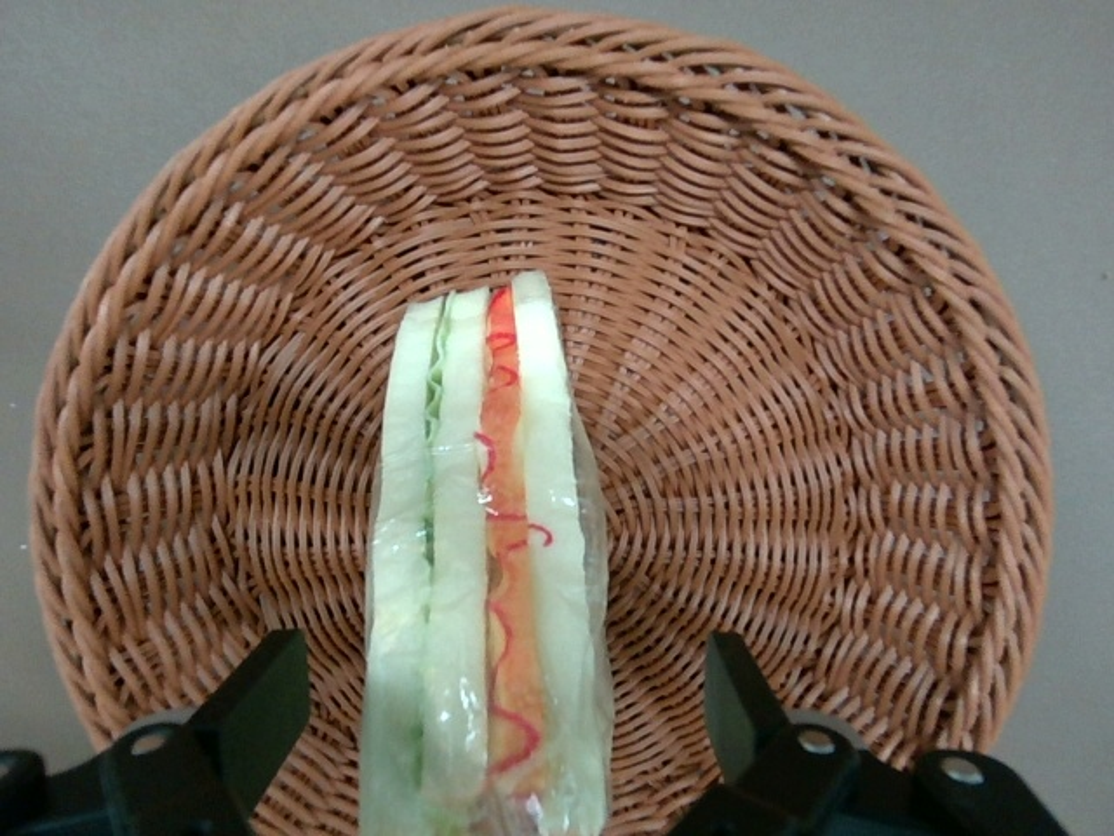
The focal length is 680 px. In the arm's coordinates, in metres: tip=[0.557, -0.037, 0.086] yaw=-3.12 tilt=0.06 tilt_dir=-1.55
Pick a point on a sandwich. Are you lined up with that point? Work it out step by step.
Sandwich: pixel (488, 575)
Going straight down, the gripper lands at: (511, 643)
Gap right in the picture ~ -0.004 m
Gap up in the picture ~ 0.022 m
Picture right, in the arm's axes = (cos(yaw), sin(yaw)) = (cos(-3.12), sin(-3.12)) = (-1.000, -0.022)
Picture up, in the arm's axes = (-sin(yaw), cos(yaw)) = (0.022, -1.000)
Move = gap right * picture right + gap up * picture up = -0.004 * (-1.000, -0.022) + 0.022 * (0.022, -1.000) = (0.004, -0.022) m
New position = tip + move = (0.557, -0.037) + (0.004, -0.022) = (0.561, -0.059) m
Length of the move = sqrt(0.004**2 + (-0.022)**2) = 0.022 m
Lined up (within 0.02 m)? 0.022 >= 0.02, so no
